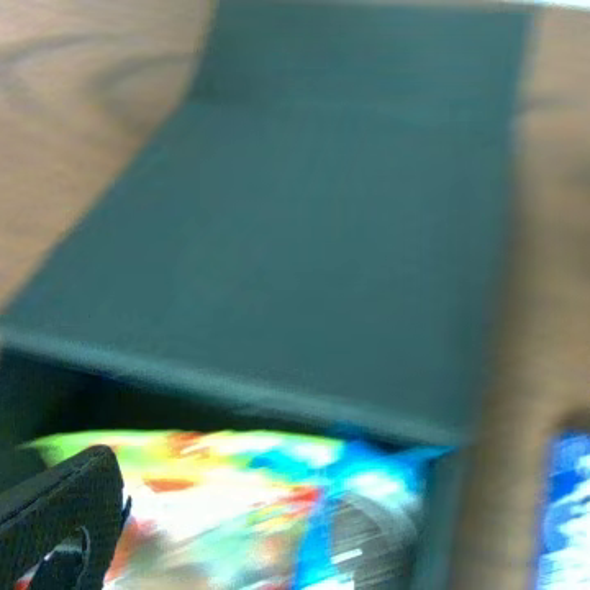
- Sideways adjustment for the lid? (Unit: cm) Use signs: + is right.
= -4.4
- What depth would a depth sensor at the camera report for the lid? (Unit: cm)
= 22.4
